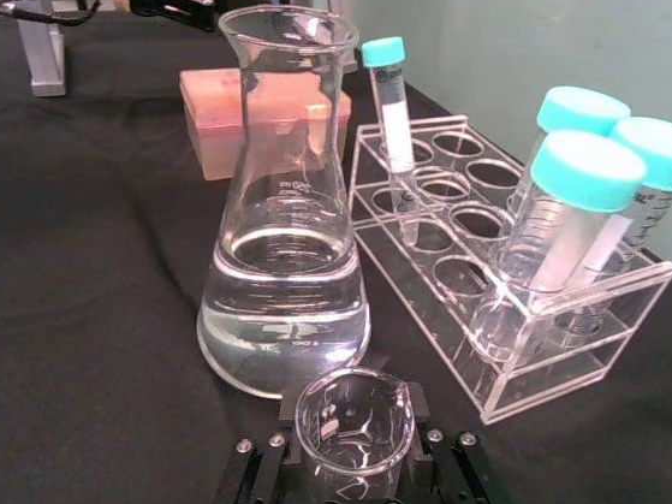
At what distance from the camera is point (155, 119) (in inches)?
16.35

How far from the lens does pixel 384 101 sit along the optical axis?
249mm

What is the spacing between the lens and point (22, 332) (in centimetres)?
23.0

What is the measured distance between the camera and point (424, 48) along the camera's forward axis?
1079mm

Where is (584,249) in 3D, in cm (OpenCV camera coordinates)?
(9.2, -0.1, 17.4)

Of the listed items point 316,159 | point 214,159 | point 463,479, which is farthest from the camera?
point 214,159

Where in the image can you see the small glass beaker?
[354,413]

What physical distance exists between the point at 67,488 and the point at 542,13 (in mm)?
886

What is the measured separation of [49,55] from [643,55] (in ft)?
2.38

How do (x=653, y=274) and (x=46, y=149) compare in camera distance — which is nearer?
(x=653, y=274)

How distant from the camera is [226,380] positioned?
0.706 feet

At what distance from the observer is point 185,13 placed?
10.51 inches

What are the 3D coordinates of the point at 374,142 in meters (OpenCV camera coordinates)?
(0.022, -0.063, 0.272)

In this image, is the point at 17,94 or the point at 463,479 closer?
the point at 463,479

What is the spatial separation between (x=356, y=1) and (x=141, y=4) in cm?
119.2

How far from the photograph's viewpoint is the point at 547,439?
21.3cm

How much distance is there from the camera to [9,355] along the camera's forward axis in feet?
0.72

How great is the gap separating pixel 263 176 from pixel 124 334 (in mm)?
121
